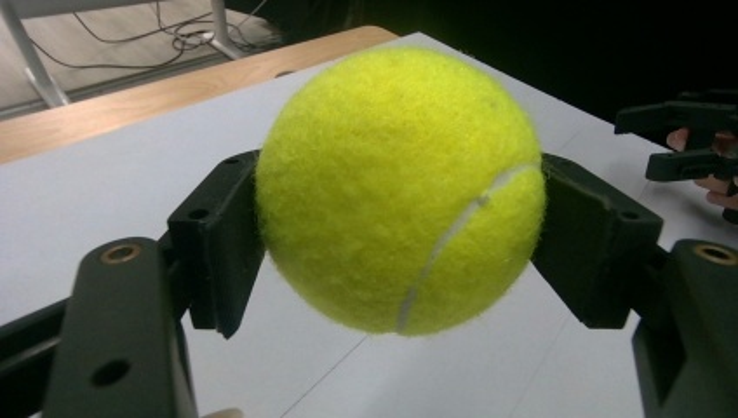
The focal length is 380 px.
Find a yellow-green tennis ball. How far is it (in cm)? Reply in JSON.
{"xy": [401, 194], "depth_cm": 5.8}
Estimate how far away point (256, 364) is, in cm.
21.8
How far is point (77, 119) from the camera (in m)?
0.381
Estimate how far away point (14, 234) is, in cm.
25.2
